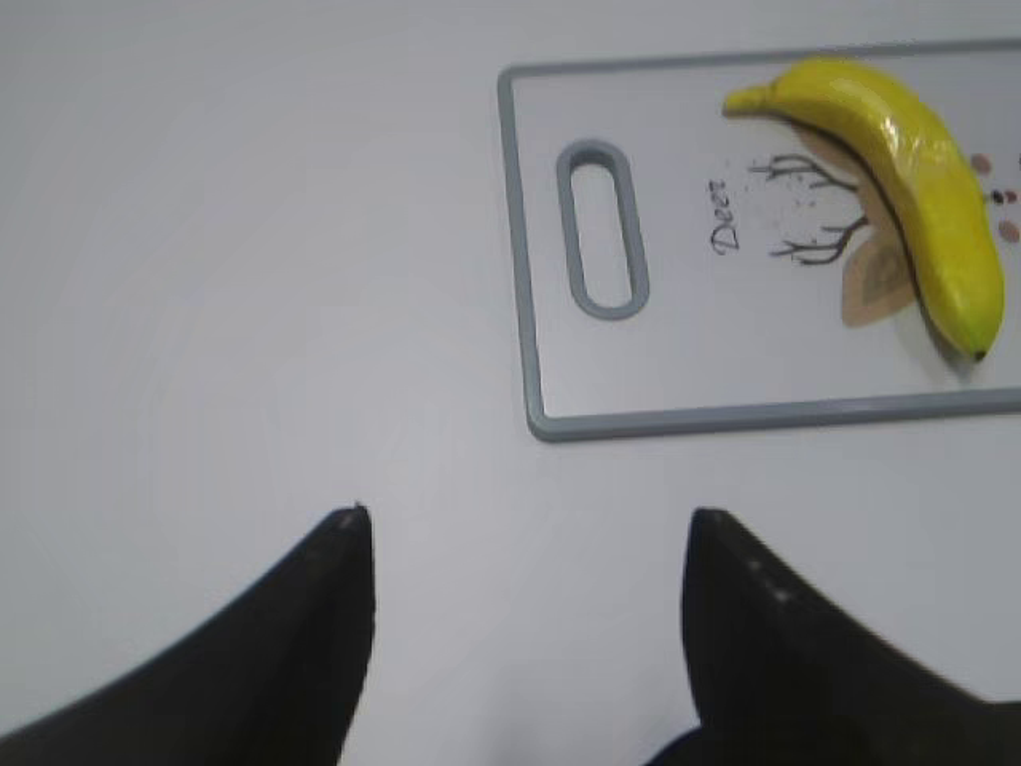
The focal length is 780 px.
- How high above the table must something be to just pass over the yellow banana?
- Its top is 3.9 cm up.
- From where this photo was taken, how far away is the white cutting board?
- About 38.4 cm from the camera.
